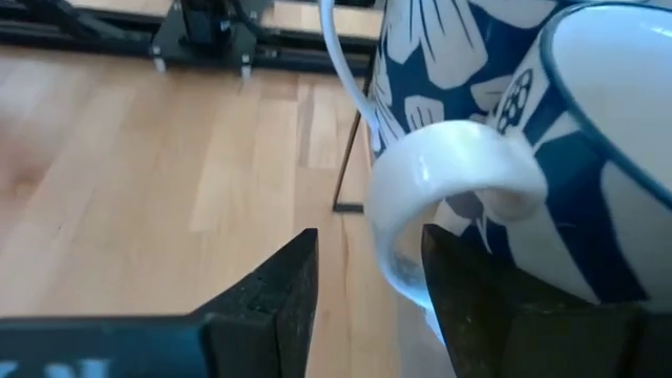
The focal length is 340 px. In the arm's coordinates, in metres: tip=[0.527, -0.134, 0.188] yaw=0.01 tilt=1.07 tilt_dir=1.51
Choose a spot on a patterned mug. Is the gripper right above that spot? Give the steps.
Patterned mug: pixel (563, 163)
Where the gripper would land: (370, 247)
Gap right in the picture ≈ 0.024 m
Gap up in the picture ≈ -0.013 m (as if seen from straight overhead; perspective puts the point's pixel above the landing spot)
Picture right, in the arm's axes = (cos(yaw), sin(yaw)) = (cos(0.01), sin(0.01)) = (1.000, 0.010)
Picture up, in the arm's axes = (-sin(yaw), cos(yaw)) = (-0.010, 1.000)
Move = gap right × picture right + gap up × picture up = 0.024 × (1.000, 0.010) + (-0.013) × (-0.010, 1.000) = (0.024, -0.013) m
New position = tip + move = (0.527, -0.134) + (0.024, -0.013) = (0.551, -0.147) m
Length of the move = √(0.024² + (-0.013)²) = 0.027 m
Lined up (within 0.02 m)? 0.027 ≥ 0.02, so no
